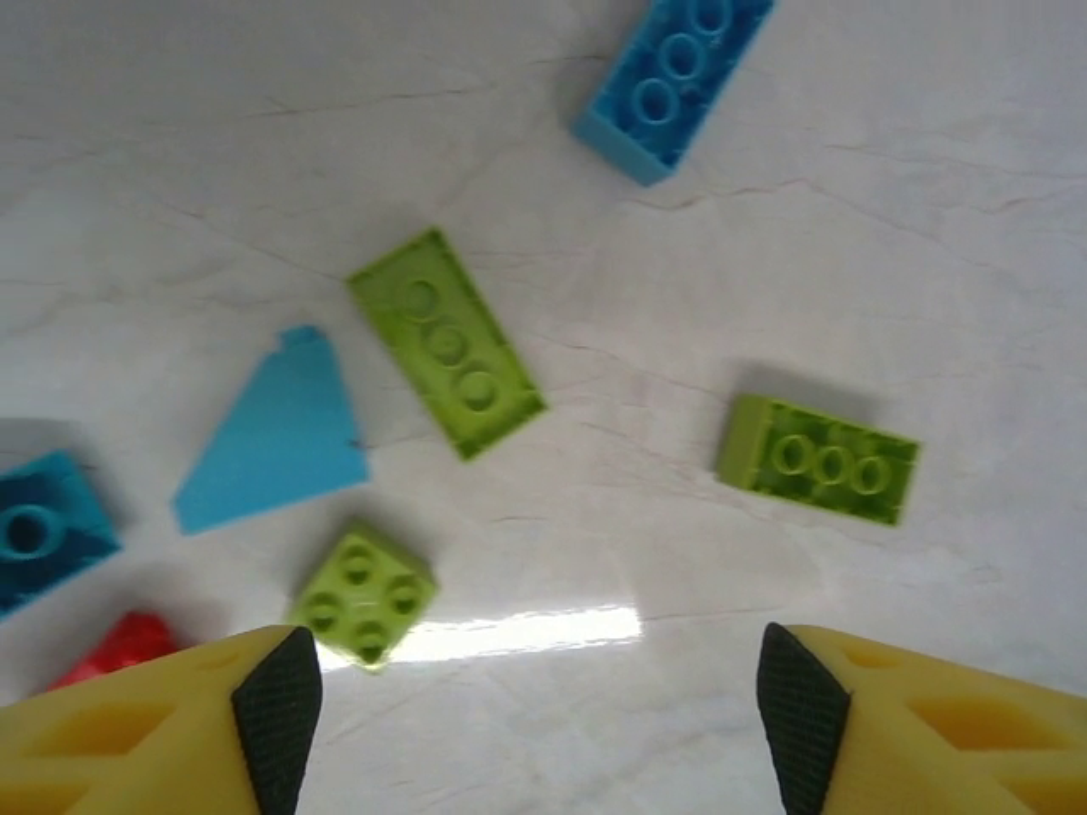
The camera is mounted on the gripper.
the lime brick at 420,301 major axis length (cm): 6.1
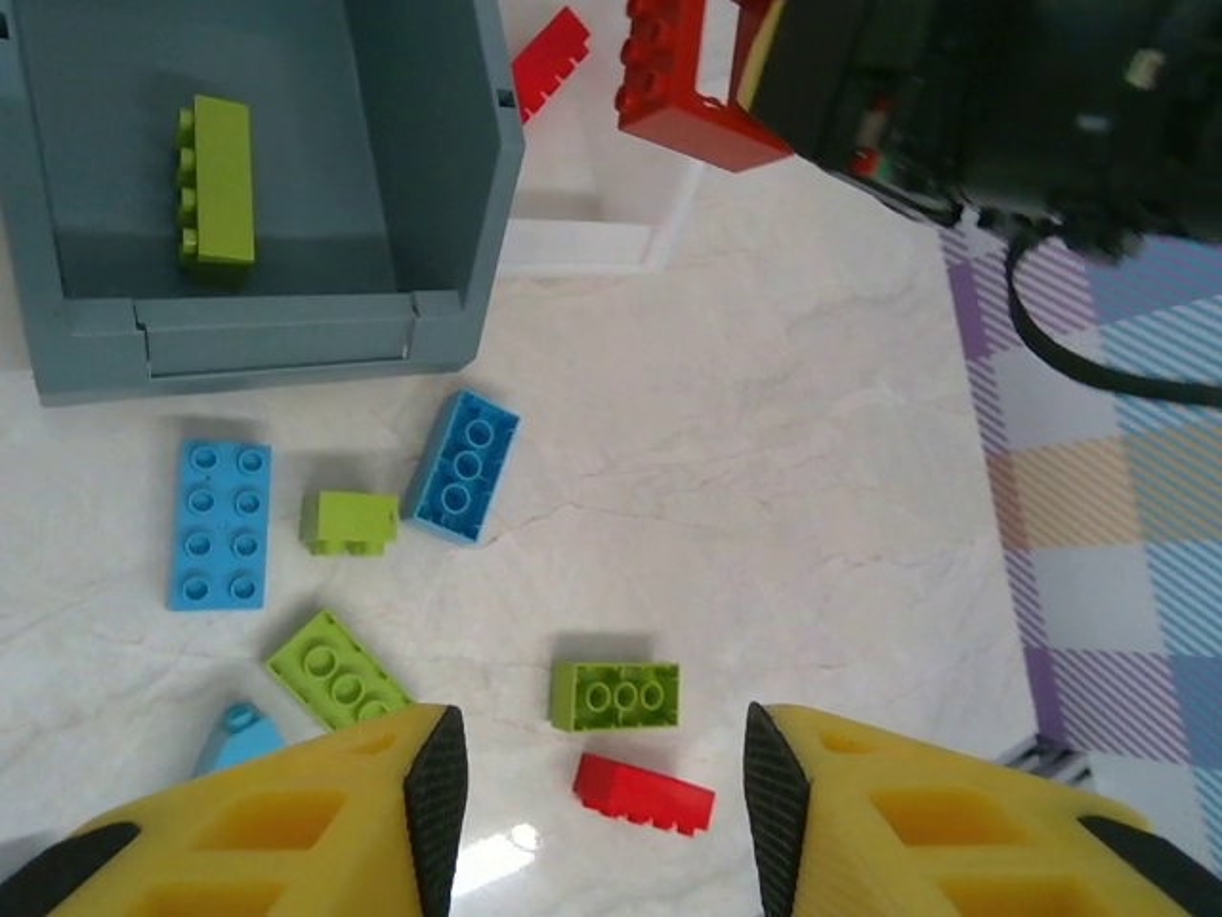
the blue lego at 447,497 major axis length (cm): 6.4
